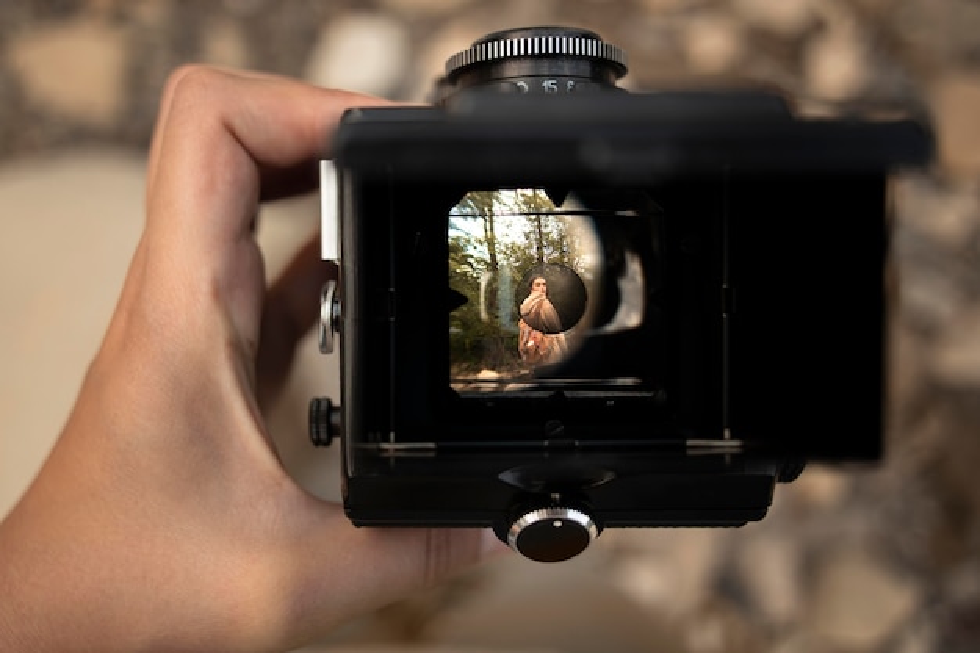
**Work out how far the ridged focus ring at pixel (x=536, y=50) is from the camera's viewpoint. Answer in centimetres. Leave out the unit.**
31.1

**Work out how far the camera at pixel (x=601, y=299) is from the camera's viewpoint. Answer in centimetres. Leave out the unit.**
31.0

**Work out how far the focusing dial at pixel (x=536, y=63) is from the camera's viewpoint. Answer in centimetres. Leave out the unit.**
31.1

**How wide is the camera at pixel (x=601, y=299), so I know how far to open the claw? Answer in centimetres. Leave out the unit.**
10.5

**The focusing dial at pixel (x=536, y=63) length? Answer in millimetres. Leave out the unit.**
38

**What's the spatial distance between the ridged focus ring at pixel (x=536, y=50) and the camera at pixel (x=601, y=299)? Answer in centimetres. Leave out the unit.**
5.4

